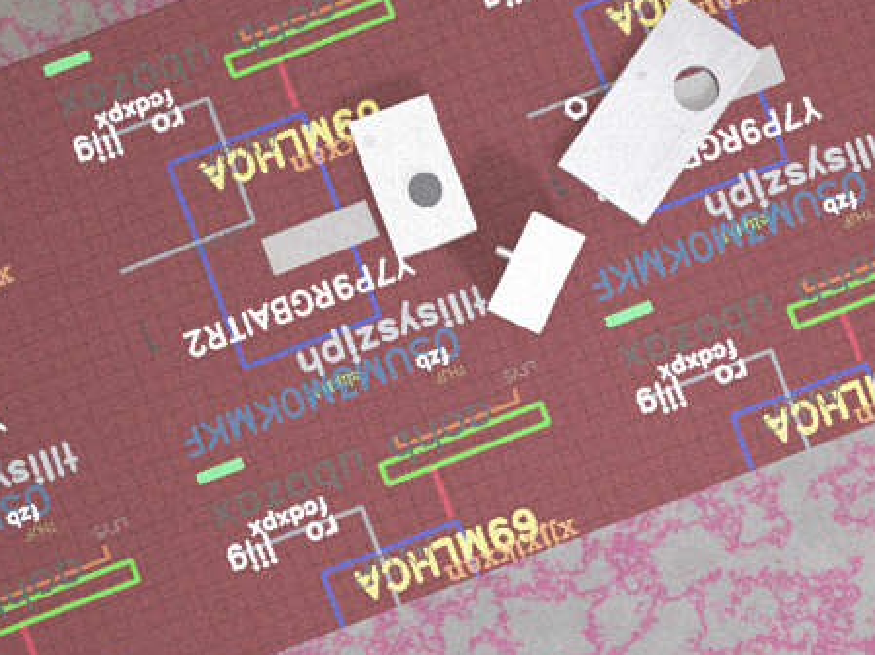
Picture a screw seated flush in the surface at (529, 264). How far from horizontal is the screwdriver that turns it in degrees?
90 deg
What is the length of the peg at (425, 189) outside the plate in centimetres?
0.9 centimetres
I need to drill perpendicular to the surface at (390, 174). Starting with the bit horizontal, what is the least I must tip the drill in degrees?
90 deg
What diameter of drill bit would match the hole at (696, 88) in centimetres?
3.8 centimetres
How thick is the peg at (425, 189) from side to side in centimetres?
2.8 centimetres
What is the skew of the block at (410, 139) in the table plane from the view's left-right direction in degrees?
70 deg
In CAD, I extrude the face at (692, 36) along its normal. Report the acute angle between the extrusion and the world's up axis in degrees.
0 deg
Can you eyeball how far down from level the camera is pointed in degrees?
86 deg
